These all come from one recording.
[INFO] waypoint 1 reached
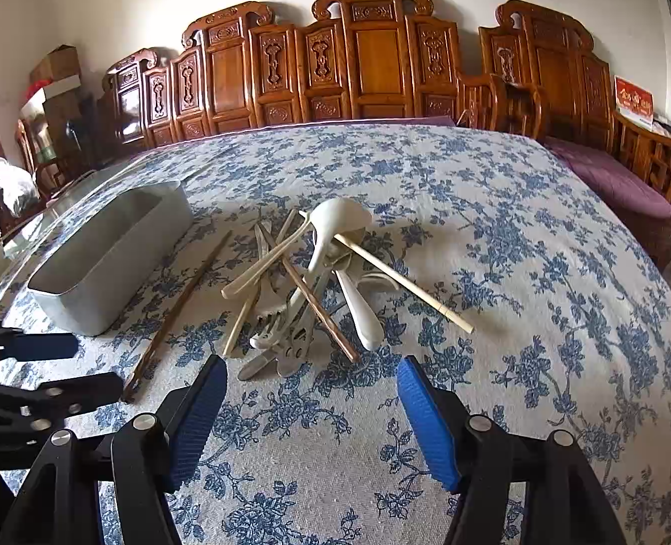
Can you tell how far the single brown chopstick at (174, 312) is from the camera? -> It's about 22.5 cm away.
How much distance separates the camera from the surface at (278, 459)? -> 13.7 cm.
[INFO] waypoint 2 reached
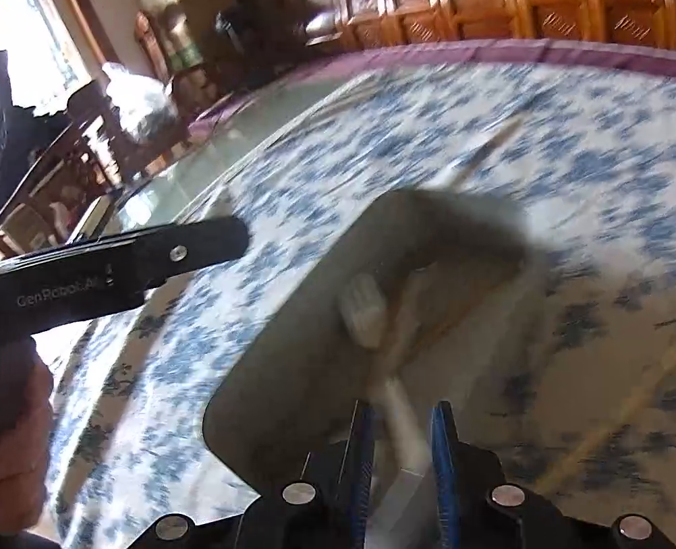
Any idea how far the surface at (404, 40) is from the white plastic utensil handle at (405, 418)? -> About 143.2 cm.
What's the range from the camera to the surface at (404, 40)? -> 130.2 cm, roughly.
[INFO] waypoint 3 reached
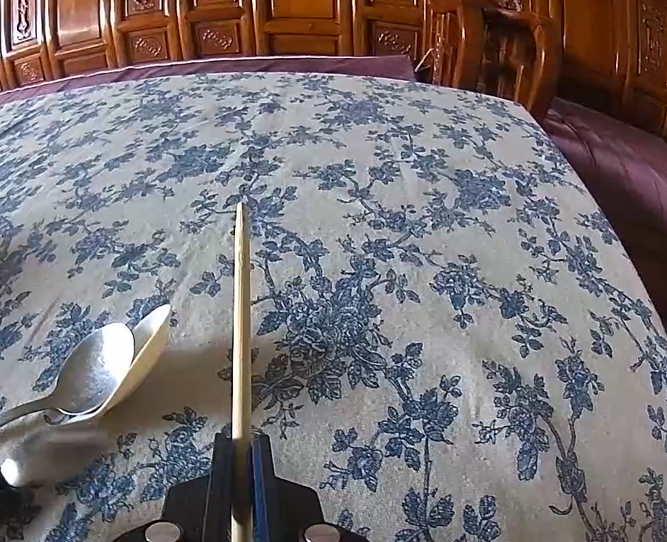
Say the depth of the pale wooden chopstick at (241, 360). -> That's 13.1 cm.
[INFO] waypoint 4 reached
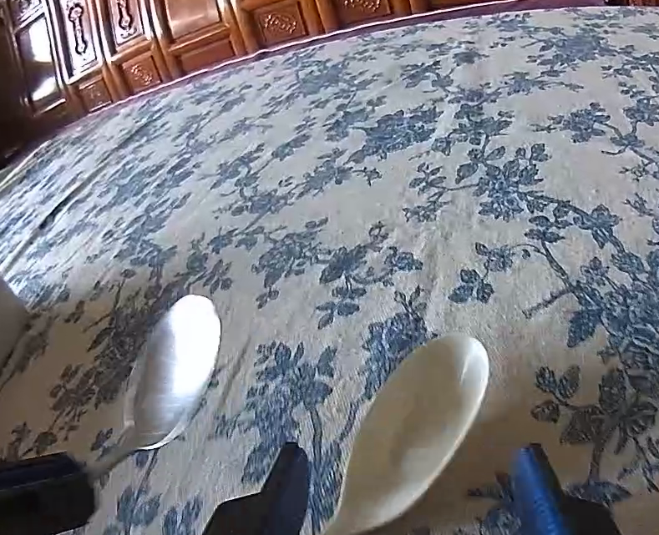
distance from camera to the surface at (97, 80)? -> Its depth is about 146.7 cm.
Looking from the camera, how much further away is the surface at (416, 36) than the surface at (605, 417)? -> It's 36.1 cm deeper.
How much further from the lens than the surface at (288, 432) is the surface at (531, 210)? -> It's 4.6 cm farther away.
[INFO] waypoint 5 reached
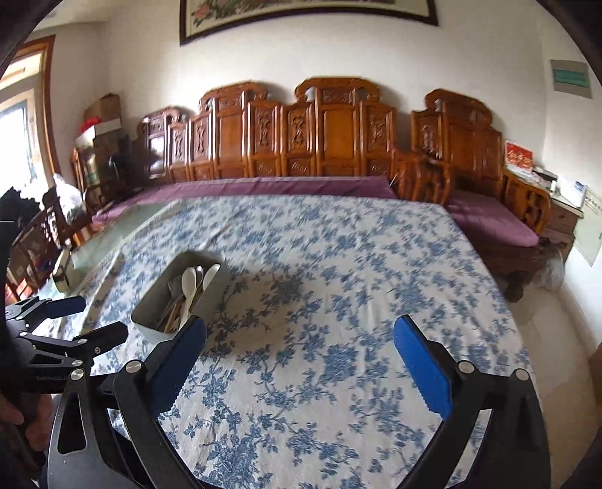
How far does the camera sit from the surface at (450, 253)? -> The depth is 48.1 cm.
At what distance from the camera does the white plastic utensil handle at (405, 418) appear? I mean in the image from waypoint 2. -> Estimated at 21.5 cm.
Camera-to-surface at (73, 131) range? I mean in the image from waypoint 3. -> About 41.7 cm from the camera.
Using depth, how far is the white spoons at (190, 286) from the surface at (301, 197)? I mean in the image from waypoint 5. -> It comes to 50.8 cm.
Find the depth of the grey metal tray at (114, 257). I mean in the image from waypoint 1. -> About 22.1 cm.
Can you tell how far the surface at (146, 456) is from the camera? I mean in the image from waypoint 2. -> Estimated at 26.8 cm.
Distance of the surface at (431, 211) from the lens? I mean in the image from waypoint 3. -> 30.0 cm.
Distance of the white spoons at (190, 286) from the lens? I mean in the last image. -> I'd estimate 40.0 cm.
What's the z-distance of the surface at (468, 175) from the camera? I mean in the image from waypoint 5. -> The camera is 111.8 cm from the surface at (468, 175).
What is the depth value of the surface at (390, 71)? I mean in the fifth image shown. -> The depth is 100.7 cm.
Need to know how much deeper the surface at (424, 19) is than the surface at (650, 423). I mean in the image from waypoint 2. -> Looks like 105.1 cm.
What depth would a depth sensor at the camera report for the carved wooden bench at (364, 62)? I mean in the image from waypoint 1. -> 107.0 cm, roughly.
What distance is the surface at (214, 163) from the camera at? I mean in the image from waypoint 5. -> Roughly 143.6 cm from the viewpoint.
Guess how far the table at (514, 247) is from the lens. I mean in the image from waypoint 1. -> Approximately 25.7 cm.
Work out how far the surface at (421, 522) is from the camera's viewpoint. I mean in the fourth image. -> The depth is 12.5 cm.
